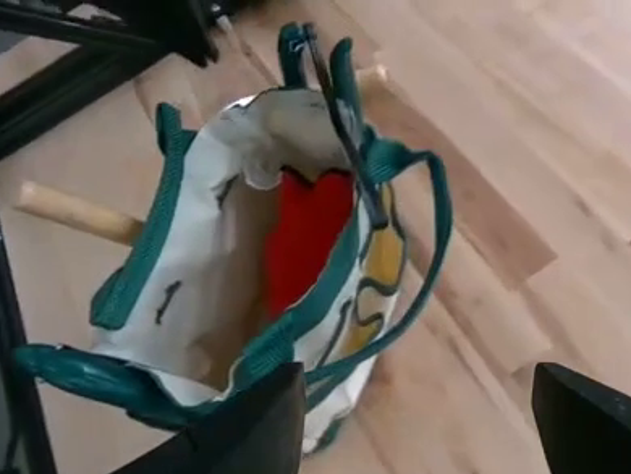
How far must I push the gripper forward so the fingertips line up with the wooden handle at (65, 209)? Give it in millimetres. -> 175 mm
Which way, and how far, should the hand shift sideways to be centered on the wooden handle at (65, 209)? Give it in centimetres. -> 17.7 cm to the left
